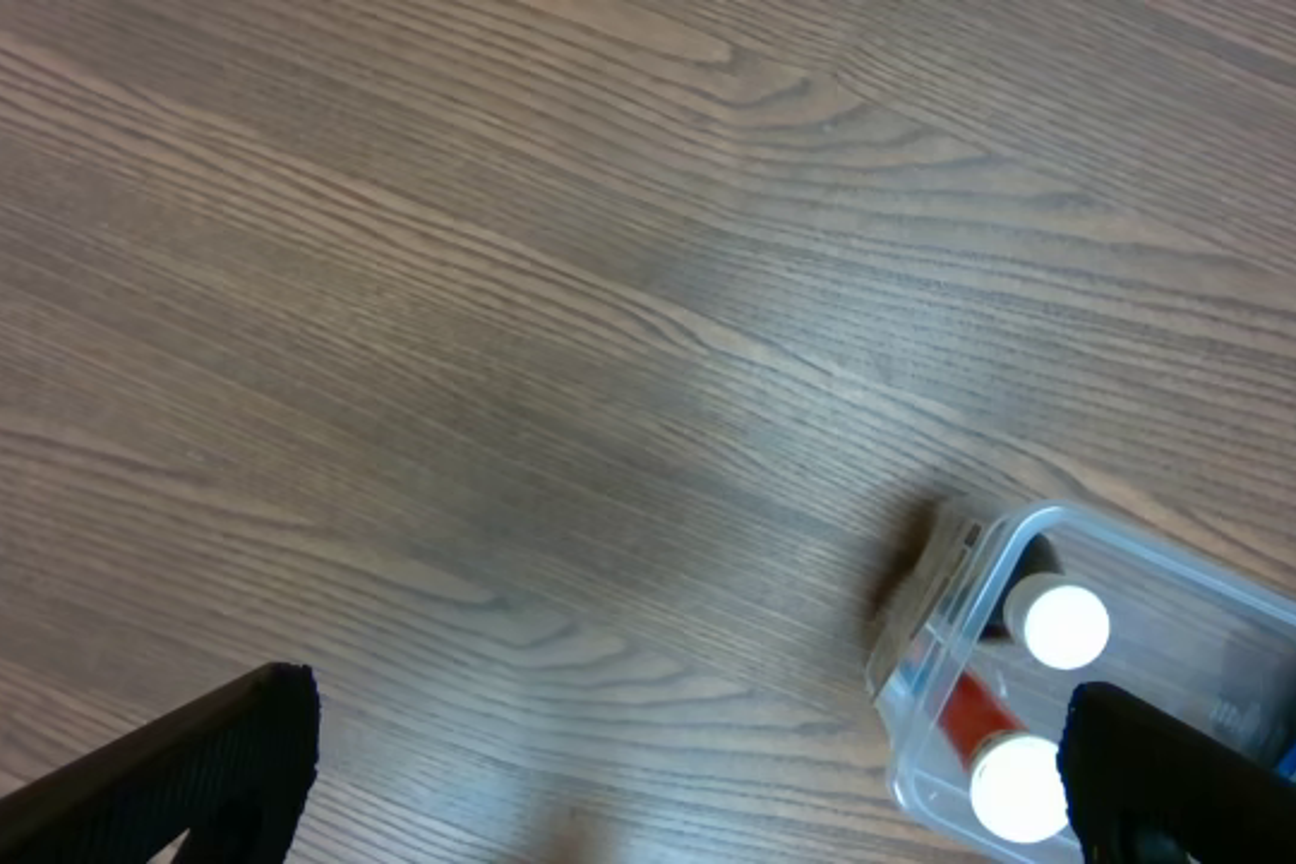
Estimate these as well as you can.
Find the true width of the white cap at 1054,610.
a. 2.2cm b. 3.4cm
b
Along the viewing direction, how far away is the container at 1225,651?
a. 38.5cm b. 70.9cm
a
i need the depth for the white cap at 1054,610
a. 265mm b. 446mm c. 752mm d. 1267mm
a
